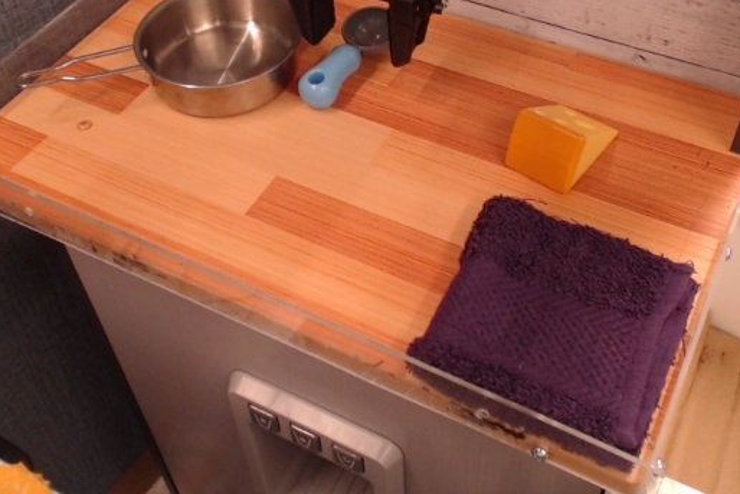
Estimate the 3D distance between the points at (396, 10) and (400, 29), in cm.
1.2
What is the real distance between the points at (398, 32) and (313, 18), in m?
0.057
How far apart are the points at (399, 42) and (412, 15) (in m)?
0.023
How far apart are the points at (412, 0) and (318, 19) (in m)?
0.076
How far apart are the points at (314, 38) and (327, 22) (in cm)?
1.6
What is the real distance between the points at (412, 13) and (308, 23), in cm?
7.0
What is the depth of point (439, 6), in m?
0.460
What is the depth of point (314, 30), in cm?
50.5
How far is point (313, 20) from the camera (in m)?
0.500
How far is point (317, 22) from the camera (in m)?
0.506
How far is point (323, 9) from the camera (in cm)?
50.8
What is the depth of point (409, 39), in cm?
47.3
